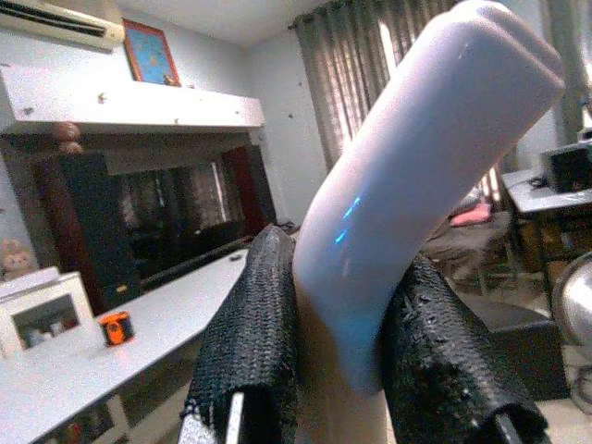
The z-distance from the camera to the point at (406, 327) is 2.5 inches.
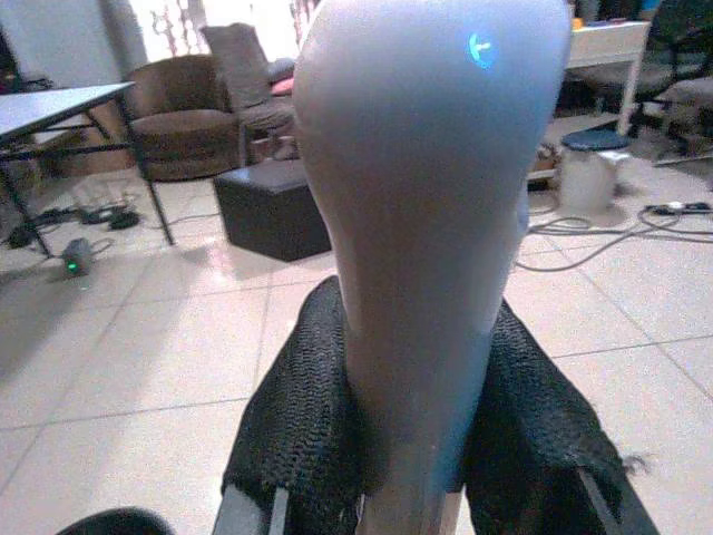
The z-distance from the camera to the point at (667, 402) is 37.5 inches.
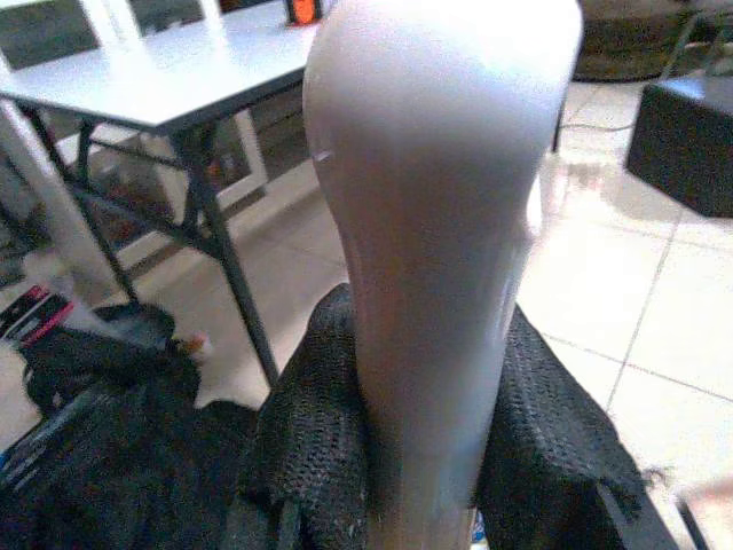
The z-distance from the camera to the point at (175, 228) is 31.3 inches.
